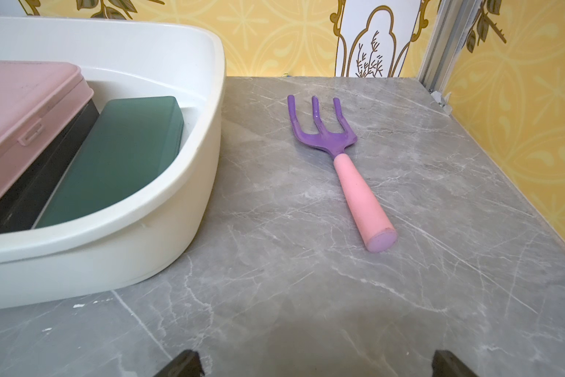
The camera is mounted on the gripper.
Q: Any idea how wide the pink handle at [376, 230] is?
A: Approximately 2.3 cm
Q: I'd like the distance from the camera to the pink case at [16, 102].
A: Approximately 19.7 cm
